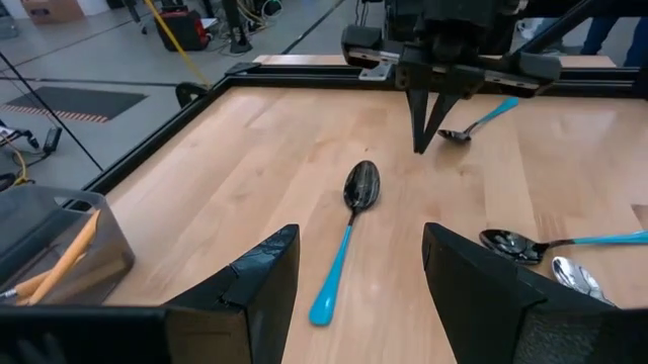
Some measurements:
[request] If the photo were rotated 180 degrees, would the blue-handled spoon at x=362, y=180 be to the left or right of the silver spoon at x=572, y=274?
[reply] Right.
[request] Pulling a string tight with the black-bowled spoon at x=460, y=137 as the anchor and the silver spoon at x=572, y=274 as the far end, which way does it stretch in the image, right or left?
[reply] Right.
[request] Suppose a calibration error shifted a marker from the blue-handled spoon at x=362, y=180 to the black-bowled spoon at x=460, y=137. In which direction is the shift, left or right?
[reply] Right.
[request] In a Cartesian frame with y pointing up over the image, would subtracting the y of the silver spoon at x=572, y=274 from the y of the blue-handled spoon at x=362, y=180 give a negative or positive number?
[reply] Positive.
